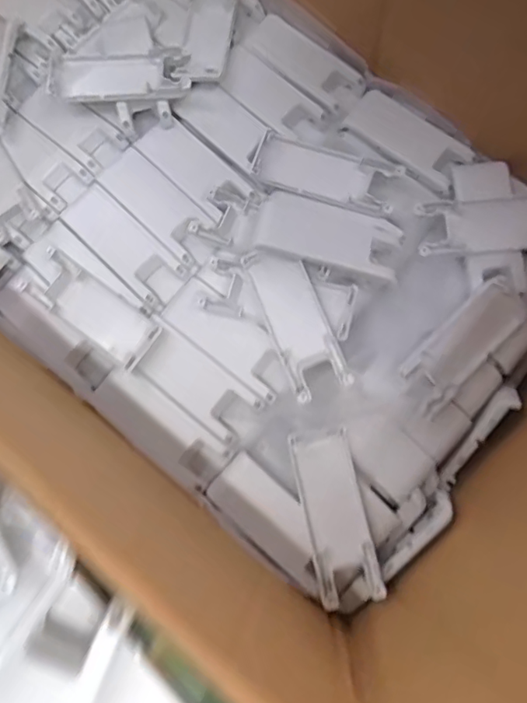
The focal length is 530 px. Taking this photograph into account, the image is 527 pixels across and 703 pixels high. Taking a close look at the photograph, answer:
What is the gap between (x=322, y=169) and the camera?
383 millimetres

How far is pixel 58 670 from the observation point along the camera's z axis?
17.6cm

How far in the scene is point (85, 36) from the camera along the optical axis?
431mm

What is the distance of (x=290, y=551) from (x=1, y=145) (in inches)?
14.61

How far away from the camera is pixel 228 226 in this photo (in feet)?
1.243

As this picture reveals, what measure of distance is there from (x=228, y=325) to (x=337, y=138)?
0.170 m

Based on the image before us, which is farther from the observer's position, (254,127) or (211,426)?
(254,127)

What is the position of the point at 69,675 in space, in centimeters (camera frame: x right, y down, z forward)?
(-6.5, 10.8, 17.5)

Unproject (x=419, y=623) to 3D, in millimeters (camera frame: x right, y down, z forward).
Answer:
(79, 138, 268)

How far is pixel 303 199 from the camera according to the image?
380mm

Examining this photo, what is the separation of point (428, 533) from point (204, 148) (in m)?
0.312

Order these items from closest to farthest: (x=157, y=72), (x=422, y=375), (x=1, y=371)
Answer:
(x=1, y=371) → (x=422, y=375) → (x=157, y=72)

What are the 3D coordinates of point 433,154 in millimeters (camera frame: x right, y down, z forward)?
(124, -144, 386)

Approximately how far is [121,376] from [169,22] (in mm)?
287

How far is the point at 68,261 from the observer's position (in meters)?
0.374

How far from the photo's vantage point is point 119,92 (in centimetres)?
38.8

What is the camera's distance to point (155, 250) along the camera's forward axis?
378 millimetres

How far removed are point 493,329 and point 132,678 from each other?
0.295m

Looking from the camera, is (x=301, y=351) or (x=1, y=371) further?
(x=301, y=351)

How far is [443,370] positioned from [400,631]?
0.531 feet

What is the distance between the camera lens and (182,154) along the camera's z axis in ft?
1.297

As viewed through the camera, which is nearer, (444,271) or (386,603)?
(386,603)

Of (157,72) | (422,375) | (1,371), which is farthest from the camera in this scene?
(157,72)
